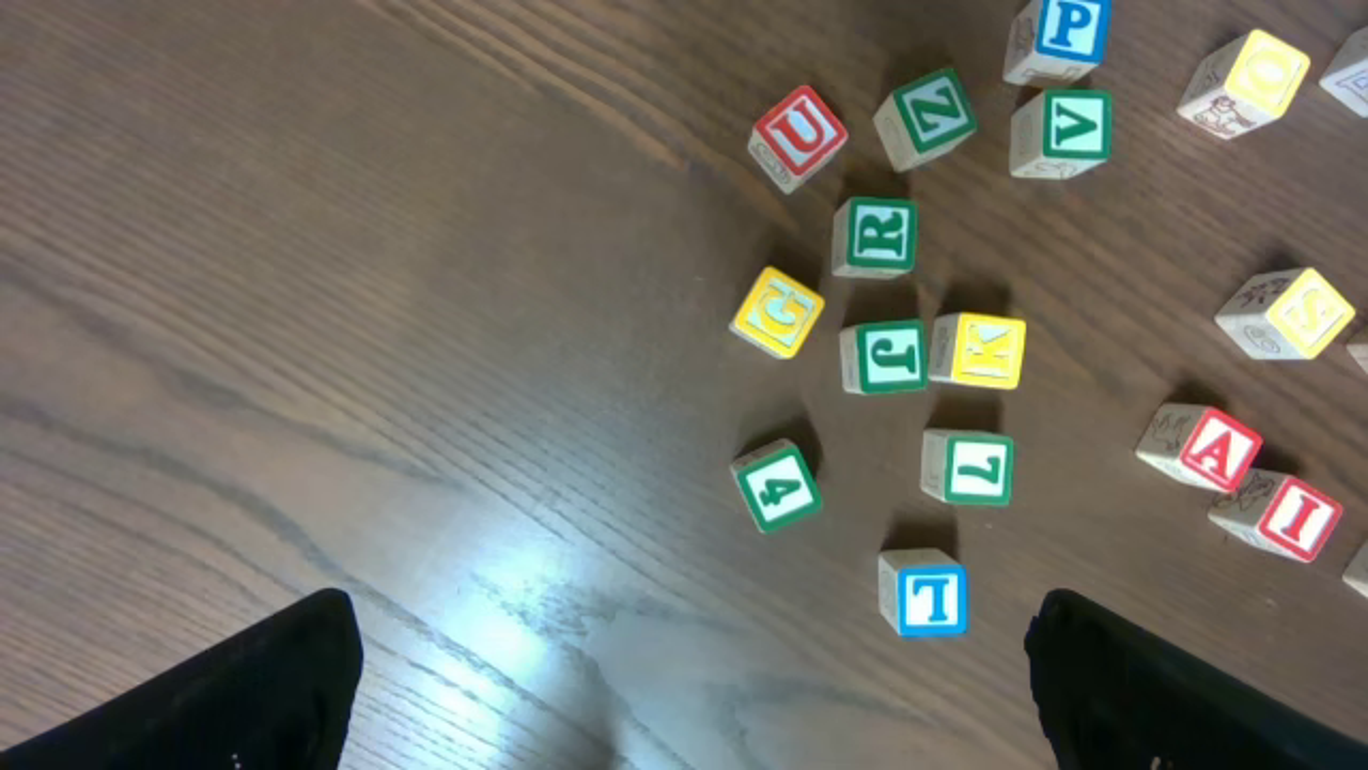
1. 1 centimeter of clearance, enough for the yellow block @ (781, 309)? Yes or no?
no
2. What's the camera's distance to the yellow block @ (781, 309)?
30.0 centimeters
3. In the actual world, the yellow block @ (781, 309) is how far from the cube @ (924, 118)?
10.2 centimeters
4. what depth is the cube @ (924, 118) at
29.7 centimeters
